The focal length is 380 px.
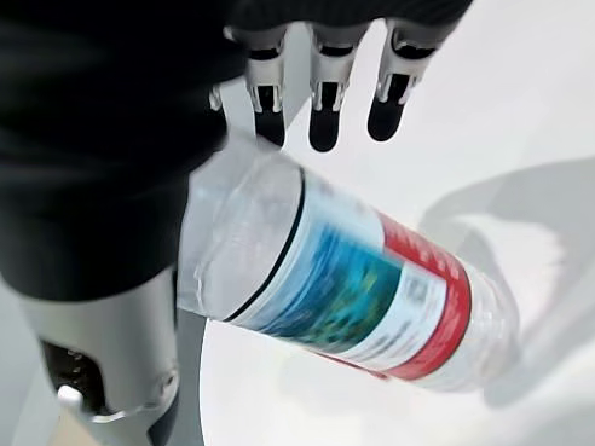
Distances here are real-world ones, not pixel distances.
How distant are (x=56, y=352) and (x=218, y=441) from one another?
0.312 m

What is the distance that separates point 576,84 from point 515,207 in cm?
7.5

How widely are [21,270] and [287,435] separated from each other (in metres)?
0.255

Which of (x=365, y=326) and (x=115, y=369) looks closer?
(x=115, y=369)

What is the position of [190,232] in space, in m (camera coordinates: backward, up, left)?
(-0.096, -0.002, 0.027)

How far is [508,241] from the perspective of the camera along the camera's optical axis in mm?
208

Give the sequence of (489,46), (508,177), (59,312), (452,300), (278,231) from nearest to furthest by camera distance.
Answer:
1. (59,312)
2. (278,231)
3. (452,300)
4. (508,177)
5. (489,46)

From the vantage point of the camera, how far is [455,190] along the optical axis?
0.831ft

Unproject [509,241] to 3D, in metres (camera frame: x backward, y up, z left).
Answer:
(-0.207, -0.009, -0.106)

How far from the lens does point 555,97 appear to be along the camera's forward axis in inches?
8.96

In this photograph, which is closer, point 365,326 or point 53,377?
point 53,377

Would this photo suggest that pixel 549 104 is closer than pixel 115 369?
No

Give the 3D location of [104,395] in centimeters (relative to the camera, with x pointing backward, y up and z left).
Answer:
(-6.6, -3.1, 3.5)

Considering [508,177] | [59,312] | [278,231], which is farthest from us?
[508,177]

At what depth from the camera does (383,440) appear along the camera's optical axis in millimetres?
208

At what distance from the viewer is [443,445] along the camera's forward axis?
0.185m

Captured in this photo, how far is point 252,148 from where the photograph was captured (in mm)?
104

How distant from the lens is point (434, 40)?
0.098 meters

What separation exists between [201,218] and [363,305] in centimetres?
5.6

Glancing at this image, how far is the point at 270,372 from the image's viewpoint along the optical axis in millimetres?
311

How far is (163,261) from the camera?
62mm

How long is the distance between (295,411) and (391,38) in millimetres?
244

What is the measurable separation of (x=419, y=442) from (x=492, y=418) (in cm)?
3.8
